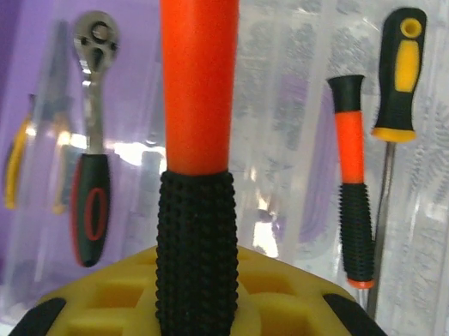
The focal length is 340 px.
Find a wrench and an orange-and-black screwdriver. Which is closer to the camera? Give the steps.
Wrench: at (89, 183), depth ≈ 18.7 cm
Orange-and-black screwdriver: at (198, 96), depth ≈ 4.8 cm
Compare the depths: 4.8 < 18.7
Closer to the camera: orange-and-black screwdriver
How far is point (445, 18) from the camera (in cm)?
26.0
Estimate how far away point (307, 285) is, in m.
0.065
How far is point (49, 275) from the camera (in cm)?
28.0
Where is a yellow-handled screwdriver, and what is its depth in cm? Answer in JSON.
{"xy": [399, 88], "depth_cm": 14.7}
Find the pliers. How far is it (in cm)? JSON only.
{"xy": [16, 160], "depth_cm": 27.6}
